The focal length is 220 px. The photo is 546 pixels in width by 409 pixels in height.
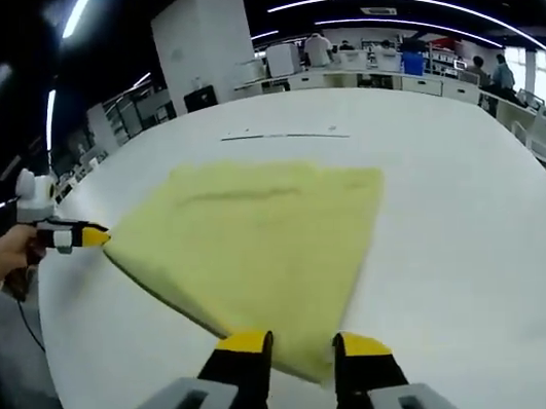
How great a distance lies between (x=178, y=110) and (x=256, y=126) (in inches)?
119.90

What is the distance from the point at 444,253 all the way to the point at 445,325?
0.063 meters

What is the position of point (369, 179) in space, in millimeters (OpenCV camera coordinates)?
(106, -30, 223)

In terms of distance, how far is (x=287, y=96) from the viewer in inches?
31.73

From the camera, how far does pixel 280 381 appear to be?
94 millimetres

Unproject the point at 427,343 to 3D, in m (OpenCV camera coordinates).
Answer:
(0.090, 0.081, 0.084)

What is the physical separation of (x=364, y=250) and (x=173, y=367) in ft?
0.563

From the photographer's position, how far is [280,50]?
1.948m

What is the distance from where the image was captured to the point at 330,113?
482mm

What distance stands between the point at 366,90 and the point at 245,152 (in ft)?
2.023

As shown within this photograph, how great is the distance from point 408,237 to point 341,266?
6.6cm

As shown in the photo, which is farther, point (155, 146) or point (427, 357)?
point (155, 146)

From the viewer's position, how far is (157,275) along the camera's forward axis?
17.2cm

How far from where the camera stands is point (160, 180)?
39.9cm

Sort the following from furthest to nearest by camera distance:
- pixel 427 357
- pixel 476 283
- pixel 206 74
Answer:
pixel 206 74 > pixel 476 283 > pixel 427 357

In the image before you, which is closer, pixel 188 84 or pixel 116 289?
pixel 116 289

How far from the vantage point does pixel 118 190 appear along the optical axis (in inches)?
18.38

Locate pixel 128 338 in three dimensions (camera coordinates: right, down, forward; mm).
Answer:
(-137, 112, 135)

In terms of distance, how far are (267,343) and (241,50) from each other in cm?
345.7

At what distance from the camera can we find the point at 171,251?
190 mm

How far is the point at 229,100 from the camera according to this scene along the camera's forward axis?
2627 mm

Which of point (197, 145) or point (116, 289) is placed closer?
point (116, 289)

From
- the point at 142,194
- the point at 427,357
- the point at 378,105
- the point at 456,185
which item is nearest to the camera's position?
the point at 427,357
